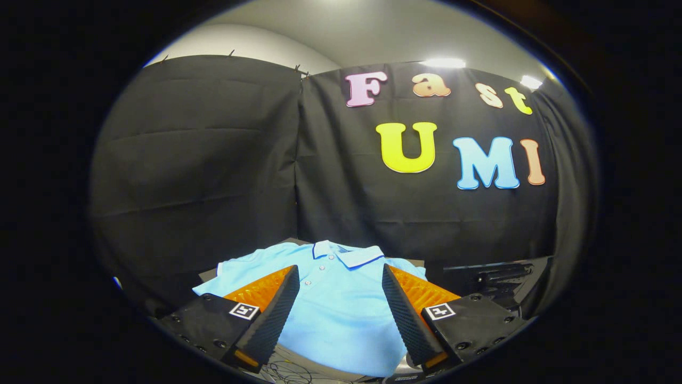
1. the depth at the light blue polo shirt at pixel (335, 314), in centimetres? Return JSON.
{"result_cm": 17.9}
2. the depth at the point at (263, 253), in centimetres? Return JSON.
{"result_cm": 35.6}
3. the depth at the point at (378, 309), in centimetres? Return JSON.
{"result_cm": 18.4}
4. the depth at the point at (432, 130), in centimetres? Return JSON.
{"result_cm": 76.7}
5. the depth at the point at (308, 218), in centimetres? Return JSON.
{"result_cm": 94.7}
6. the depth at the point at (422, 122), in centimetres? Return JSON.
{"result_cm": 78.4}
